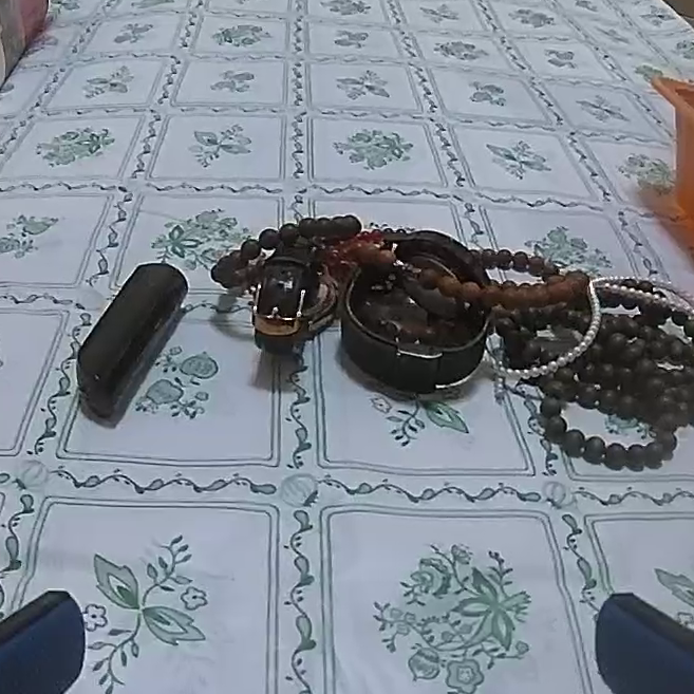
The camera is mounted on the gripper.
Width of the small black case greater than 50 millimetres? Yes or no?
No.
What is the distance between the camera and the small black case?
276 millimetres.
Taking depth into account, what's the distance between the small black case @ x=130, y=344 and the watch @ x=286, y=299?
60 millimetres.
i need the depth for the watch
268 millimetres.
